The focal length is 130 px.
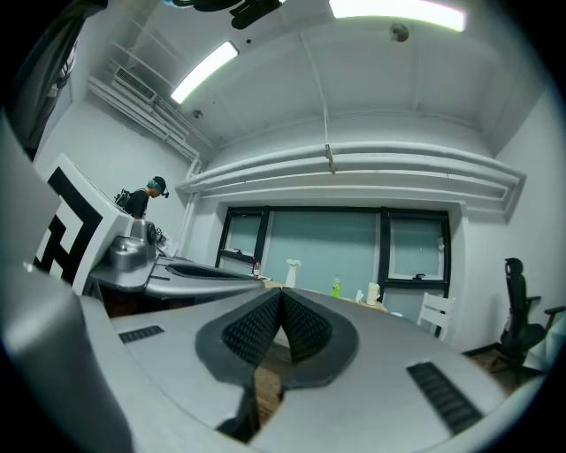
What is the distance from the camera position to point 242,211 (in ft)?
7.78

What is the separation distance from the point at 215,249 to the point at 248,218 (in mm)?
858

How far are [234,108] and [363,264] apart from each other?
10.199ft

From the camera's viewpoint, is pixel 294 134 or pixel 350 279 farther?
pixel 294 134

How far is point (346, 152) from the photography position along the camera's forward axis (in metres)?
1.03

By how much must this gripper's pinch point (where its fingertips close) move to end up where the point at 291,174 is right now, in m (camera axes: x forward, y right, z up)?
(1.410, 0.103, 0.619)

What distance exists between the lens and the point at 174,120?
5.987ft

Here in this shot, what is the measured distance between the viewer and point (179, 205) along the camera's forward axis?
237.3cm

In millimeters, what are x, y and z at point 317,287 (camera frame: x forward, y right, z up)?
(1567, 428, -826)

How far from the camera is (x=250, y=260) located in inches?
79.44

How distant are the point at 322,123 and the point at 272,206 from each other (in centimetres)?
154.2

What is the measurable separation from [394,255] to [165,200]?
3.78 m

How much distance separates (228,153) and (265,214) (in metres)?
1.67

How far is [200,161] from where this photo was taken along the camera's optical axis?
2573 mm

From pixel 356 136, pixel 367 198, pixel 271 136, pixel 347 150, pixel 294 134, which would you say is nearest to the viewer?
pixel 347 150

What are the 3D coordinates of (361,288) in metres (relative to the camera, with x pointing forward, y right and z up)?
(1.354, 0.921, -0.781)

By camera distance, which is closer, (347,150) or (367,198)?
(347,150)

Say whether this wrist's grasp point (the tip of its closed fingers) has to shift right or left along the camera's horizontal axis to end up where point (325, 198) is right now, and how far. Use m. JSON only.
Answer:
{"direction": "right", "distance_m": 0.510}

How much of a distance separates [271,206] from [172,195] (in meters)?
2.06

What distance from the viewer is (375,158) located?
102.8cm

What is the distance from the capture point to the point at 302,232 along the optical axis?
1.86m

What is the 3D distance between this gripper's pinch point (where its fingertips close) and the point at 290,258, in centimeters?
178.2

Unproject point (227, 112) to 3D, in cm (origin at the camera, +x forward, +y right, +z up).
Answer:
(192.1, -101.0, 200.4)

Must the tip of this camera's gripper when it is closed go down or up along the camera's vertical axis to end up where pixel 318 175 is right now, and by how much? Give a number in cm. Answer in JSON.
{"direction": "up", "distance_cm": 60.6}

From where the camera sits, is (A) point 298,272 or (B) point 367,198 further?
(A) point 298,272

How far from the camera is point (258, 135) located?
2288mm

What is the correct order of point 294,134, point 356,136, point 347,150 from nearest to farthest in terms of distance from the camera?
point 347,150 → point 356,136 → point 294,134
